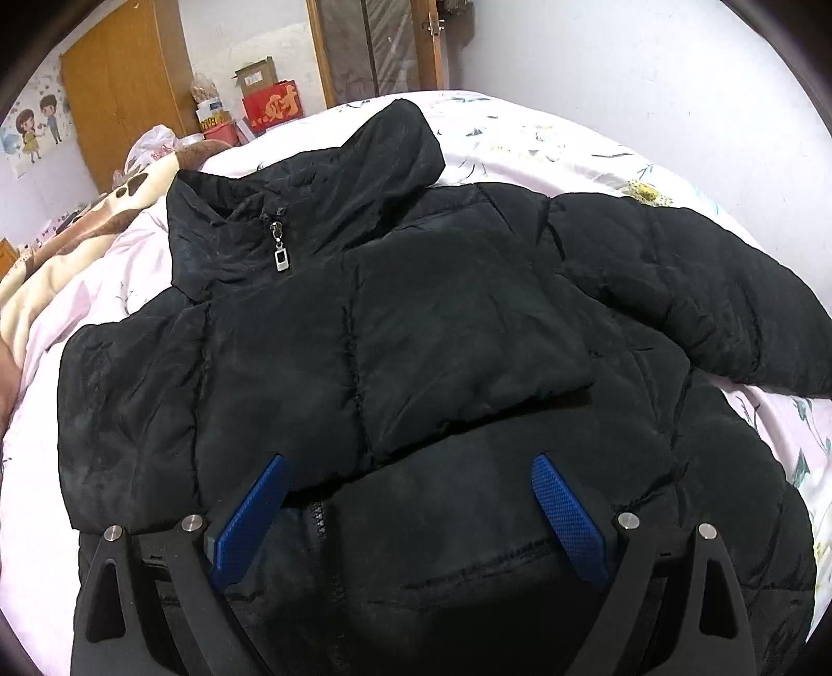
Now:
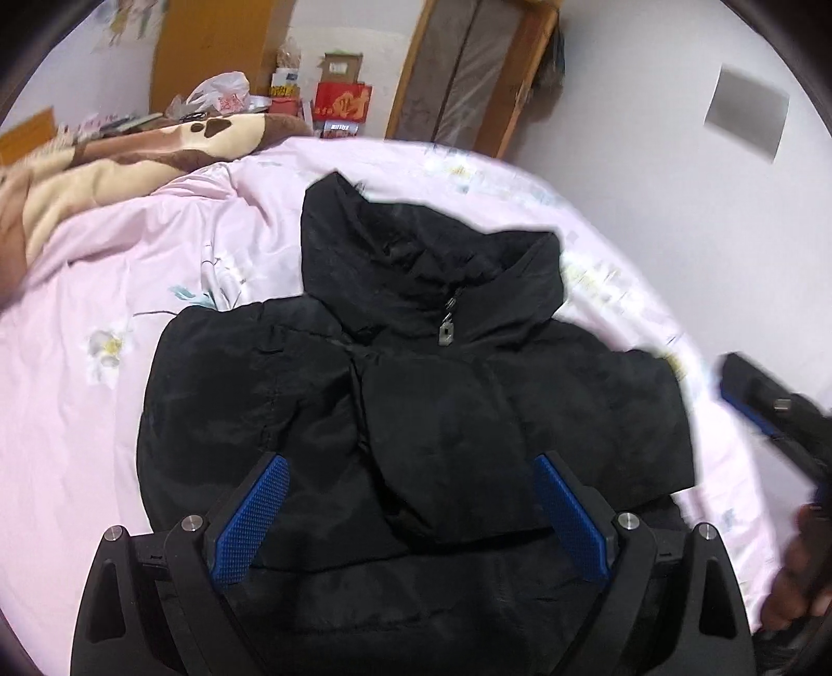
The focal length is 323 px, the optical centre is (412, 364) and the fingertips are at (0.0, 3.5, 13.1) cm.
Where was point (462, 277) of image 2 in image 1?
[301, 197]
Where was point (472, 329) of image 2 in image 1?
[311, 241]
